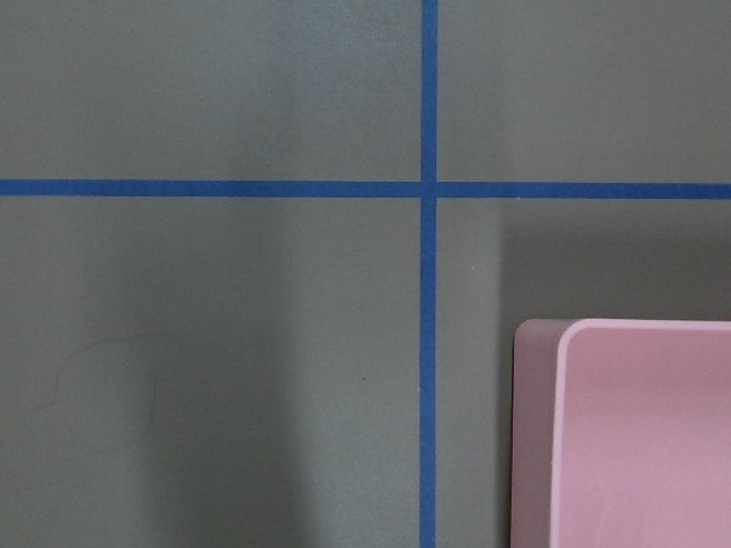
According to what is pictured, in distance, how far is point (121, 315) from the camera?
34.7 centimetres

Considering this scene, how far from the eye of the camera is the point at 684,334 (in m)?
0.349

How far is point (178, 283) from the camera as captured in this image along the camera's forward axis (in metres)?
0.347

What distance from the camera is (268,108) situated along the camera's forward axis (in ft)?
1.138

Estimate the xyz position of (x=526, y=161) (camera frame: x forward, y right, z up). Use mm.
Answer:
(350, 101, 70)

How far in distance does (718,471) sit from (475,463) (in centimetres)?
15.4

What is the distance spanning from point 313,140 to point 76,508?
0.889 feet

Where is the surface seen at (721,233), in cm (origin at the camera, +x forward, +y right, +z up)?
(35.2, 22.6, 2.6)

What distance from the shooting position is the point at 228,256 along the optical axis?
34.8cm

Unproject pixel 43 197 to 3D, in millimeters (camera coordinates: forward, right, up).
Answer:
(346, -198, 47)

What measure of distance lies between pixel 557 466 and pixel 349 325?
148mm

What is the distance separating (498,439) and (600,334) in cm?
9.2

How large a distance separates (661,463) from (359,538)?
0.196 m

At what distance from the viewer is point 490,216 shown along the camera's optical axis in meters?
0.350

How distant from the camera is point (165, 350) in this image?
34.8 cm

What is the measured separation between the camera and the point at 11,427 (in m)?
0.347

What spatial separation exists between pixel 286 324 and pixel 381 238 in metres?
0.079

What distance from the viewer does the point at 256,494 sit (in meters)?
0.350
